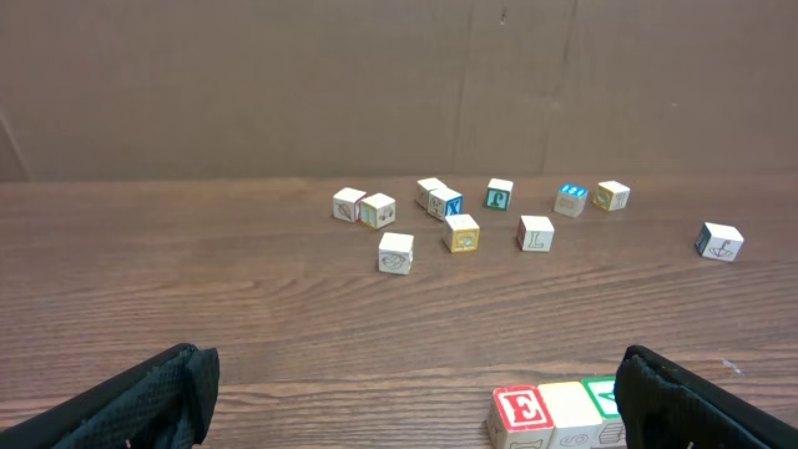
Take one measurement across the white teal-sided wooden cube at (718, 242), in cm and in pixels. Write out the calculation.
Actual size ≈ 3.9 cm
Edges: (716, 259), (722, 224)
Size in pixels = √((722 - 716)² + (259 - 224)²) = 36 px
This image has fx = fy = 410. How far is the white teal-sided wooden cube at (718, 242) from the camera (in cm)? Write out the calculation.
Depth = focal length × actual size / size in pixels = 410 × 3.9 / 36 = 44.4 cm
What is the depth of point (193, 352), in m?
0.090
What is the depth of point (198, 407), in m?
0.092
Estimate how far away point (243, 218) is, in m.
0.496
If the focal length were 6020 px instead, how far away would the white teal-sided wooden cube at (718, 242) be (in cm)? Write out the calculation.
Depth = focal length × actual size / size in pixels = 6020 × 3.9 / 36 = 652.2 cm
